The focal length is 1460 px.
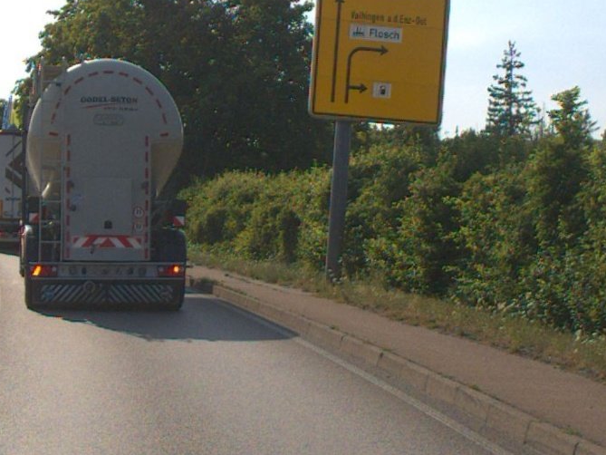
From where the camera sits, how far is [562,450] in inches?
379

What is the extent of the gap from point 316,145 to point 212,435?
161 ft

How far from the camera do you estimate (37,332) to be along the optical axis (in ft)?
61.2

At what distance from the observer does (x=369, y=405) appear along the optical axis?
39.8 ft

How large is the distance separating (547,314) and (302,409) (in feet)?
23.4

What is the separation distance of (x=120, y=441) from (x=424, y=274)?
42.9ft

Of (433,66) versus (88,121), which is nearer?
(88,121)

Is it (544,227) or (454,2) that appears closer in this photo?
(544,227)

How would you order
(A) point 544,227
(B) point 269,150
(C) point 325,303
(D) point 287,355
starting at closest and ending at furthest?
(D) point 287,355, (A) point 544,227, (C) point 325,303, (B) point 269,150

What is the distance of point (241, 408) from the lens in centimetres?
1172

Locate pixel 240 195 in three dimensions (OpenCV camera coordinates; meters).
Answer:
(-1.84, -0.89, 42.66)

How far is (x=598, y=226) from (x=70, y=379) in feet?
22.7

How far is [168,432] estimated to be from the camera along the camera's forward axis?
1030cm

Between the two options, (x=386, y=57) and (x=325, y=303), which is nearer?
(x=325, y=303)

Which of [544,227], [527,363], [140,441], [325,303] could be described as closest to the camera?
[140,441]

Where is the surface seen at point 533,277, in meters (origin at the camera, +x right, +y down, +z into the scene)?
(2.88, 0.60, 18.74)

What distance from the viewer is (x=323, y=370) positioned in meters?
14.8

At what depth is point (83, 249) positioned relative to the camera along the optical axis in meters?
22.2

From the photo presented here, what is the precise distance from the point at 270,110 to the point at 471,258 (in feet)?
120

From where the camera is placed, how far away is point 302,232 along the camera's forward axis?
111ft

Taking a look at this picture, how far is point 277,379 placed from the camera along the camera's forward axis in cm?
1389

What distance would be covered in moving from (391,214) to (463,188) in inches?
121

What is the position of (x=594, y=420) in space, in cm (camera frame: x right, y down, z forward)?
(202, 127, 1042)
